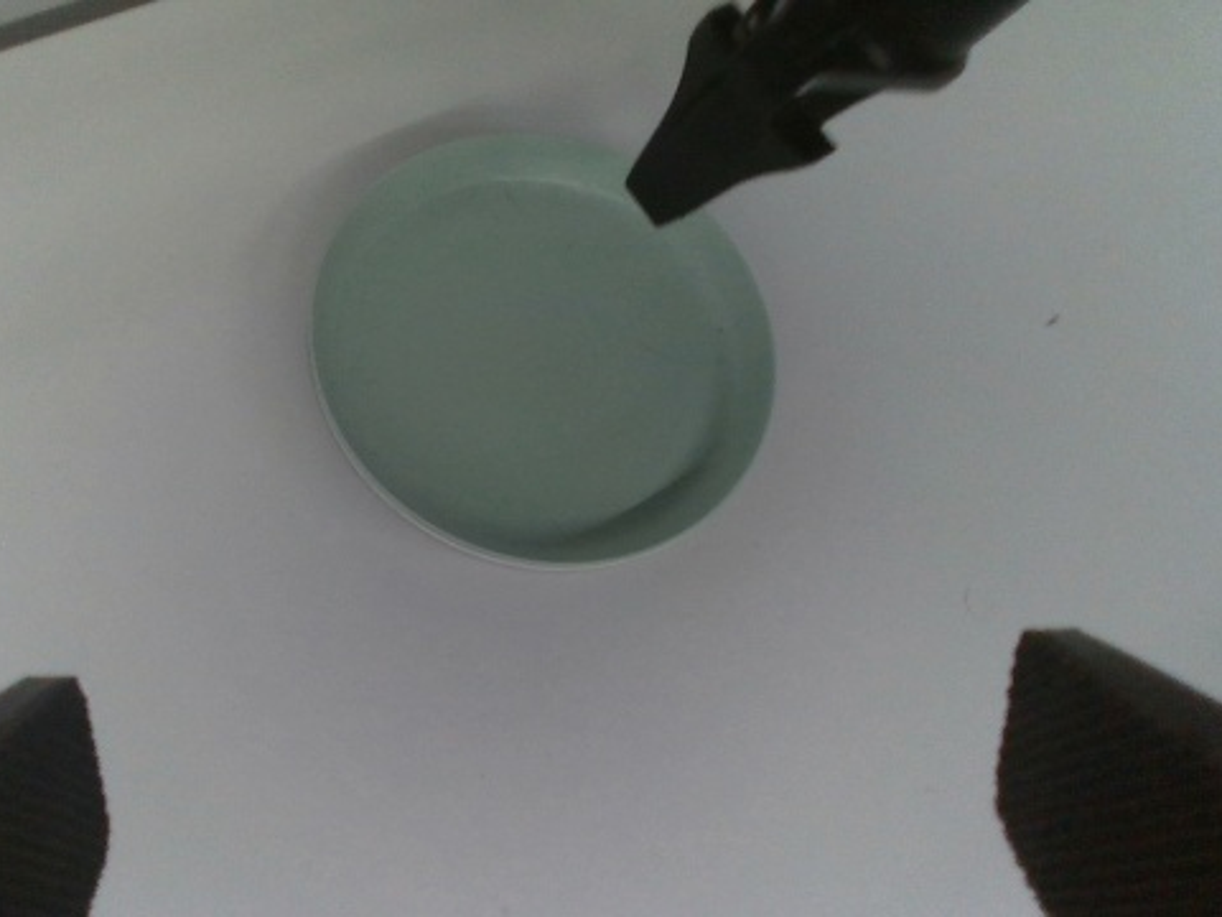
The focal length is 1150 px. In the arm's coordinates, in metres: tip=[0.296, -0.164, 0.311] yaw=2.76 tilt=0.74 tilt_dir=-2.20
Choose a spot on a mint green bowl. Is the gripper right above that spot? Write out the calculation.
Mint green bowl: at (540, 332)
Where the gripper would land: (340, 833)
Gap right in the picture ≈ 0.082 m
Gap up in the picture ≈ 0.197 m
Picture right, in the arm's axes = (cos(yaw), sin(yaw)) = (cos(2.76), sin(2.76)) = (-0.928, 0.372)
Picture up, in the arm's axes = (-sin(yaw), cos(yaw)) = (-0.372, -0.928)
Move = gap right * picture right + gap up * picture up = 0.082 * (-0.928, 0.372) + 0.197 * (-0.372, -0.928) = (-0.149, -0.152) m
Target = tip + move = (0.296, -0.164) + (-0.149, -0.152) = (0.147, -0.316) m
Distance to move = sqrt((-0.149)^2 + (-0.152)^2) = 0.213 m
Lined up (within 0.02 m)? 0.213 >= 0.02, so no
